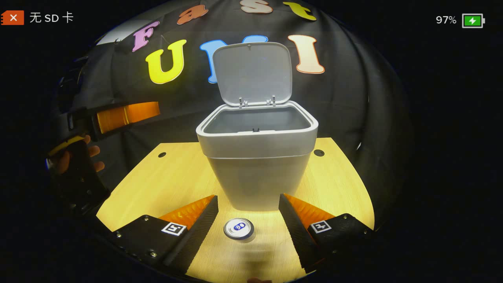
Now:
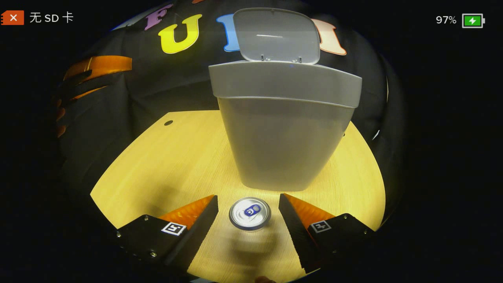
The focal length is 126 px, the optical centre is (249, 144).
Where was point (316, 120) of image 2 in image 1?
[278, 167]
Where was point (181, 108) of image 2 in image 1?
[172, 139]
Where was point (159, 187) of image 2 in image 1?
[165, 213]
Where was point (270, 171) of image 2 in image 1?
[253, 198]
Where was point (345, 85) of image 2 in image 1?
[299, 141]
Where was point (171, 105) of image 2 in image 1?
[163, 134]
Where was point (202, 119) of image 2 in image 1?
[193, 150]
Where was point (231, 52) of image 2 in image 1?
[214, 84]
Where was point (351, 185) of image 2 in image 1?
[329, 199]
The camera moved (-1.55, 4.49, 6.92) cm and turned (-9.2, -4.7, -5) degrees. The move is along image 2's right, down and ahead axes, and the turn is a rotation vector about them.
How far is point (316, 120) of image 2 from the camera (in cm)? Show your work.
Match in image 1: (278, 167)
Lens distortion: too large to triangulate
Depth by eye ≈ 12.6 cm
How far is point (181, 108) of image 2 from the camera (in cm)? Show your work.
Match in image 1: (172, 139)
Lens distortion: too large to triangulate
Depth by eye ≈ 64.7 cm
